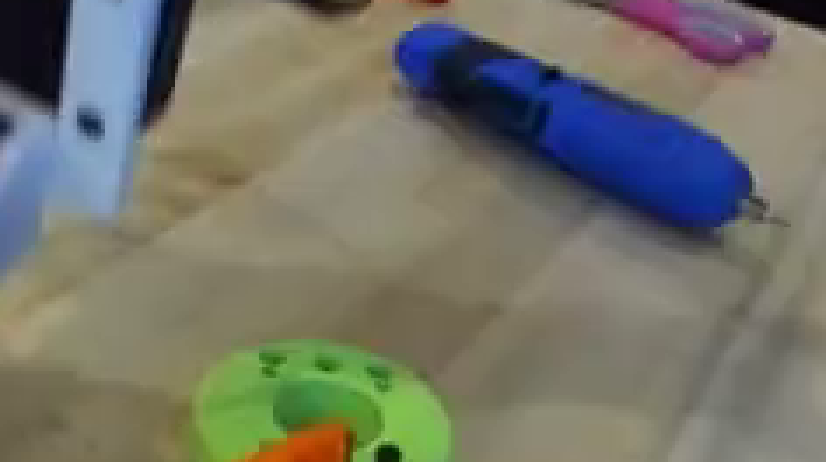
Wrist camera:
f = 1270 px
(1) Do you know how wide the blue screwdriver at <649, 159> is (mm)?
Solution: About 44mm.
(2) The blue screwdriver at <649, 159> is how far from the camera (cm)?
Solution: Maybe 61.0cm.
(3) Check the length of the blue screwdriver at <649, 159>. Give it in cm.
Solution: It's about 21.7cm long.
